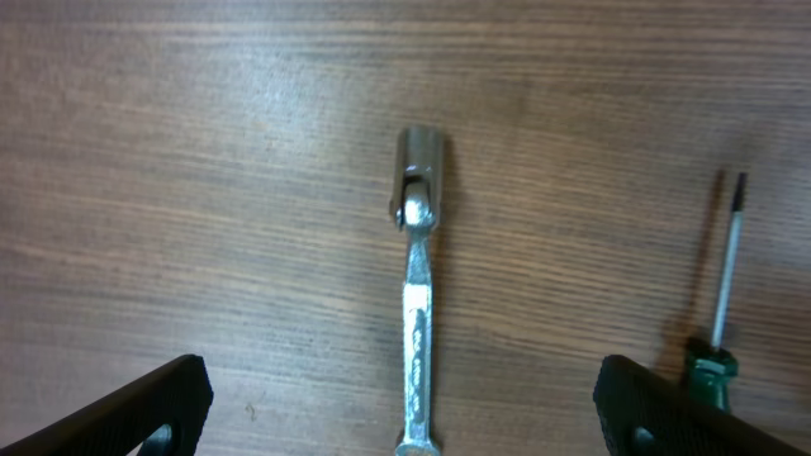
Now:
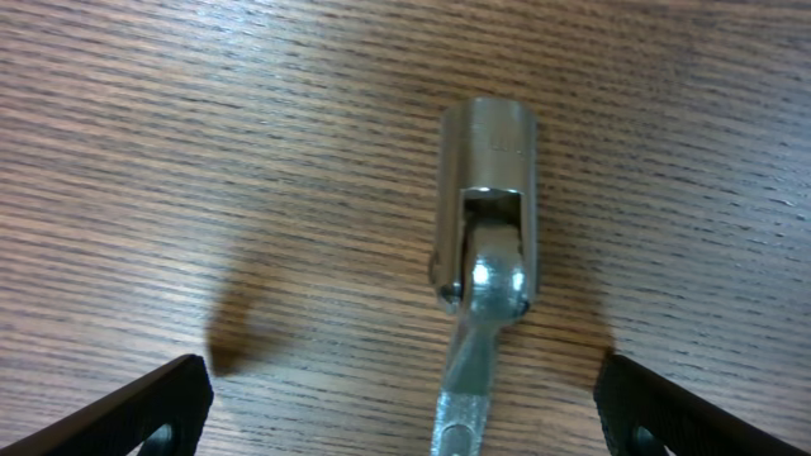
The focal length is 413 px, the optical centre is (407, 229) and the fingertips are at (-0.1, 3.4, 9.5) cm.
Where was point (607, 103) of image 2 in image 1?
[485, 128]
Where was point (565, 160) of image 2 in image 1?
[467, 159]
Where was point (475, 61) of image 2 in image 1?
[414, 111]
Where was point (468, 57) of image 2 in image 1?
[410, 109]
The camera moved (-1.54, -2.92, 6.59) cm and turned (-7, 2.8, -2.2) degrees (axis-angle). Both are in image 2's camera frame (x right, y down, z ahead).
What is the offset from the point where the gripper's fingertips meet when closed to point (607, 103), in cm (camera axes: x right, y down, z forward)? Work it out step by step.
In image 1: (485, 128)
Lens distortion: small
With the camera's turn undone = (485, 128) rotated by (7, -2.8, 2.2) degrees = (472, 77)
Disparity in x = 472 - 607 = -135 px
Pixels from centre = 472 - 407 = 65 px
Depth = (focal length * move right - pixels from centre * move ahead) / disparity = (413 * (-1.54) - 65 * 6.59) / (-135) = (-636.02 - 428.35) / (-135) = -1064.37 / (-135) = 7.9 cm
Right of the camera = (x - centre x) * depth / focal length = (607 - 407) * 7.9 / 413 = 3.8 cm
Down from the camera = (y - centre y) * depth / focal length = (103 - 229) * 7.9 / 413 = -2.4 cm
Offset = (right, down, depth) - fingertips = (3.8, -2.4, 7.9) - (-0.1, 3.4, 9.5) = (3.9, -5.8, -1.6) cm
If I closed now, would that point be between the fingertips? no
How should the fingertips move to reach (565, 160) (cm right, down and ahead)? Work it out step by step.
In image 1: (467, 159)
Lens distortion: small
With the camera's turn undone = (467, 159) rotated by (7, -2.8, 2.2) degrees = (452, 108)
Disparity in x = 452 - 565 = -113 px
Pixels from centre = 452 - 407 = 45 px
Depth = (focal length * move right - pixels from centre * move ahead) / disparity = (413 * (-1.54) - 45 * 6.59) / (-113) = (-636.02 - 296.55) / (-113) = -932.57 / (-113) = 8.3 cm
Right of the camera = (x - centre x) * depth / focal length = (565 - 407) * 8.3 / 413 = 3.2 cm
Down from the camera = (y - centre y) * depth / focal length = (160 - 229) * 8.3 / 413 = -1.4 cm
Offset = (right, down, depth) - fingertips = (3.2, -1.4, 8.3) - (-0.1, 3.4, 9.5) = (3.3, -4.8, -1.2) cm
If I closed now, would that point be between the fingertips? no
